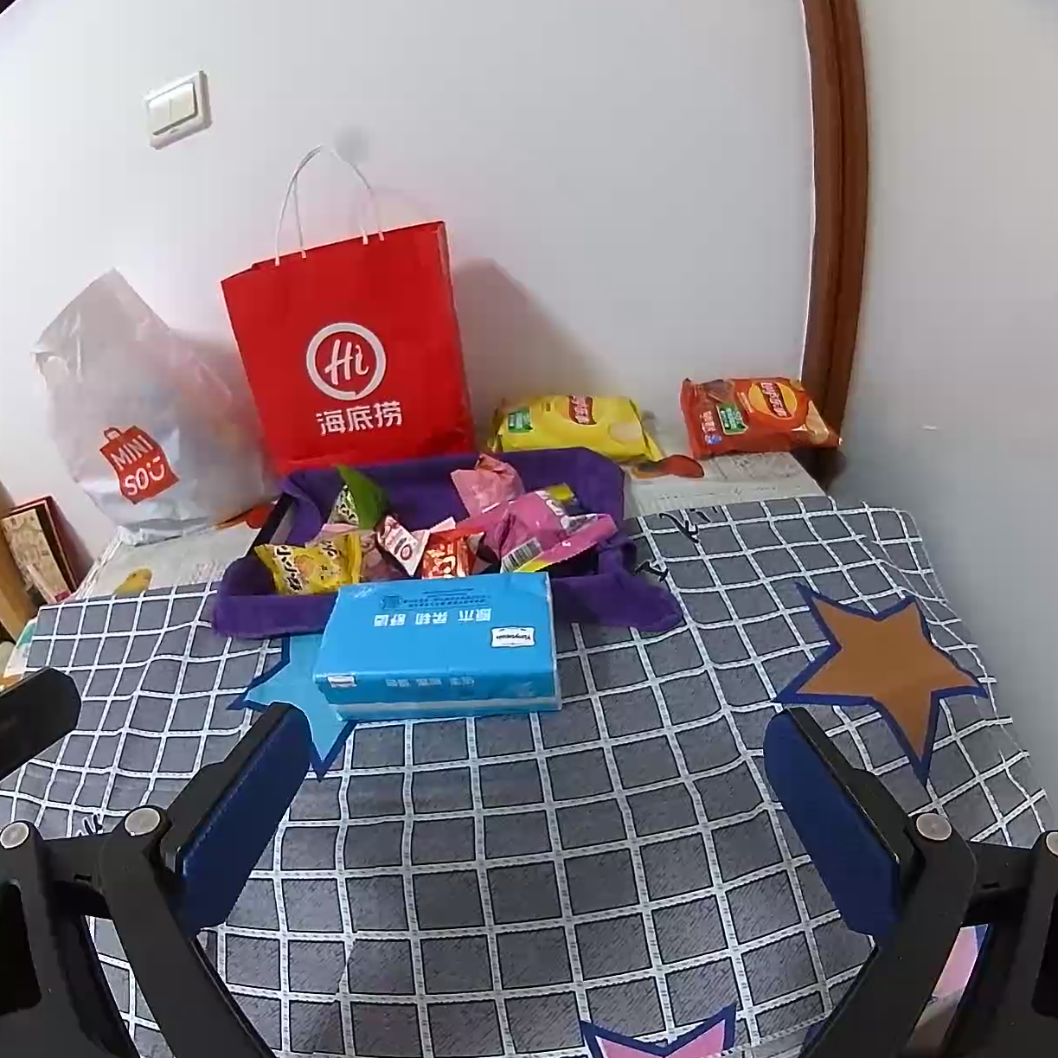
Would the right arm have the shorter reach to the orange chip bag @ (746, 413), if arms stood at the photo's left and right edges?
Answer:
yes
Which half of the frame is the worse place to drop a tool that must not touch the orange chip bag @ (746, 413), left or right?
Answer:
right
